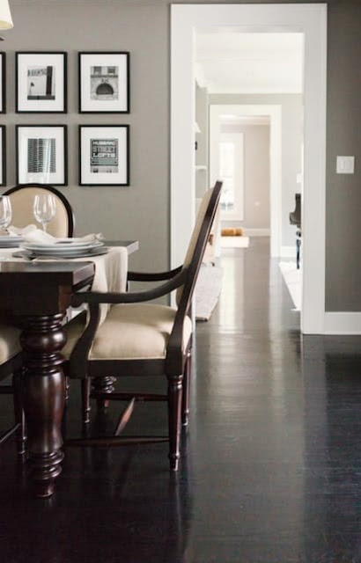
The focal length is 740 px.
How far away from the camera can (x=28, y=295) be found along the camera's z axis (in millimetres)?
2168

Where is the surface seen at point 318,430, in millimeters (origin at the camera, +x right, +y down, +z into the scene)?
(564, 611, 3012)

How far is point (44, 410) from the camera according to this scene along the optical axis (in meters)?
2.32

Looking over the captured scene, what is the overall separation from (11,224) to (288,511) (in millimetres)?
2283

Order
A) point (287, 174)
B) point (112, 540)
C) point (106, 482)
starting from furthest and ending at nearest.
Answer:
point (287, 174)
point (106, 482)
point (112, 540)

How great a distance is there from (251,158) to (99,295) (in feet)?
51.8

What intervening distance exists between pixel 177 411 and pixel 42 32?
3500 mm

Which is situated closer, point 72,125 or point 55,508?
point 55,508

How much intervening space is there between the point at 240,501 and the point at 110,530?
44cm

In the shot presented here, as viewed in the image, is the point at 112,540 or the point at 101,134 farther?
the point at 101,134

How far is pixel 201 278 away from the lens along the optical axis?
8.72m

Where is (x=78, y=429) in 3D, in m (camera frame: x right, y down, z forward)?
(-0.42, 0.61, 3.04)

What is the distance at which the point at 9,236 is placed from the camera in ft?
10.2

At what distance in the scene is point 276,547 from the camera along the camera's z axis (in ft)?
6.50

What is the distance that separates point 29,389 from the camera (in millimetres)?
2312

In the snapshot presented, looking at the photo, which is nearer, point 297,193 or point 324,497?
point 324,497

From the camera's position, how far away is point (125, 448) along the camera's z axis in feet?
9.20

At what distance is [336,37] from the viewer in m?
5.09

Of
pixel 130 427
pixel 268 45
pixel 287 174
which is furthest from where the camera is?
pixel 287 174

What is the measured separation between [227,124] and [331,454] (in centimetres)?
1581

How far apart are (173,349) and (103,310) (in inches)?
17.7

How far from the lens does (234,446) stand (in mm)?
2828

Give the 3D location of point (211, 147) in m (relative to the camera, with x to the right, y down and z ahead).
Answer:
(0.53, -2.26, 12.38)
